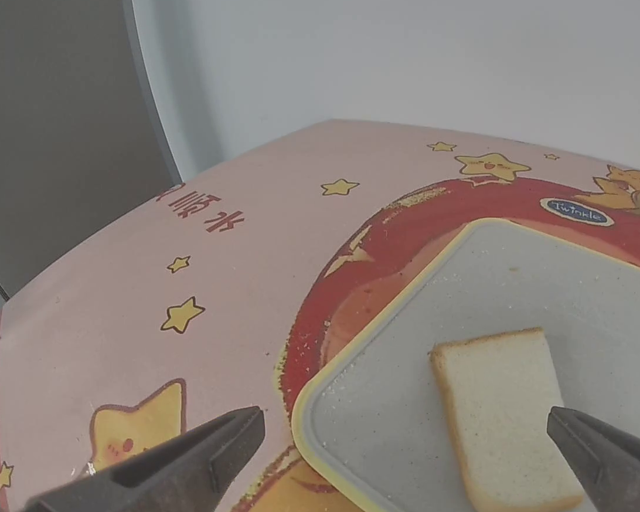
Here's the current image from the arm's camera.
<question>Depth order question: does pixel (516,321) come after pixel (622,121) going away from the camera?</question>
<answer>no</answer>
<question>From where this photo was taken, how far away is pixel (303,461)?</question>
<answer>About 11.0 centimetres from the camera.</answer>
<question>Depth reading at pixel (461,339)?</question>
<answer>It's about 13.2 centimetres away.</answer>
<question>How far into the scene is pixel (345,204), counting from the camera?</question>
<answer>Maybe 26.8 centimetres.</answer>
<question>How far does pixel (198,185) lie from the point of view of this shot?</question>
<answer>The depth is 39.3 centimetres.</answer>
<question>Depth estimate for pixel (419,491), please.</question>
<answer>It's 8.7 centimetres away.</answer>
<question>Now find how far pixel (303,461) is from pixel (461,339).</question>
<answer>They're about 9.0 centimetres apart.</answer>
